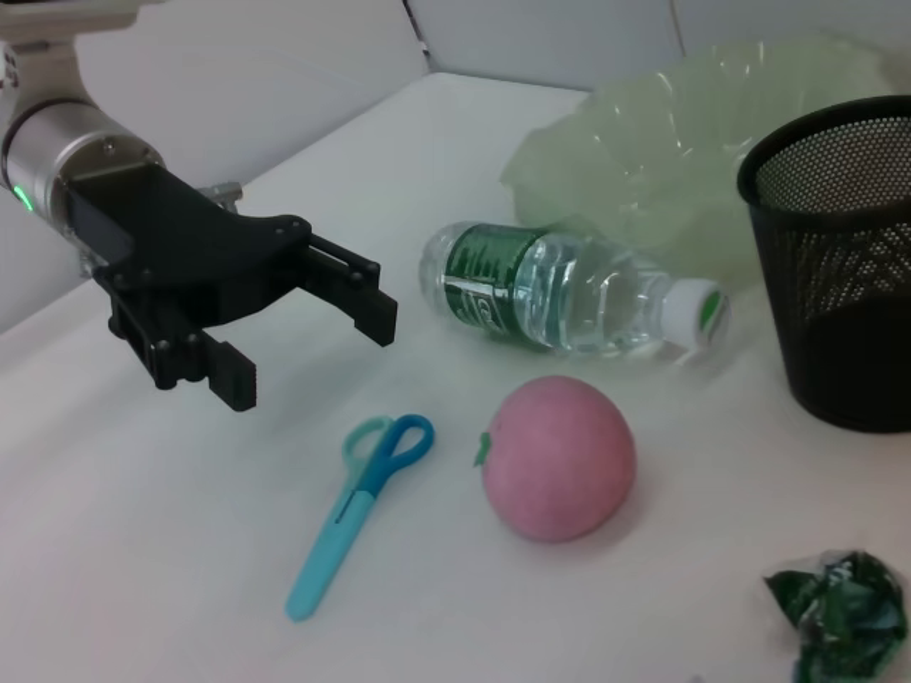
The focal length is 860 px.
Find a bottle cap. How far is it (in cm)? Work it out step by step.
Location: (698, 309)
Endpoints: (695, 279), (695, 350)
Apparent size = 350 − 279 = 71 px
True size ≈ 3.2 cm
Depth = focal length × true size ÷ apparent size = 860 × 3.2 ÷ 71 = 38.8 cm
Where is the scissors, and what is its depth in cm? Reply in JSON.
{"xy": [367, 473], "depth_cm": 43.0}
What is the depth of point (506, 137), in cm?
72.6
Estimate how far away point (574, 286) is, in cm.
41.7
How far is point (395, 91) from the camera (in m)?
0.942
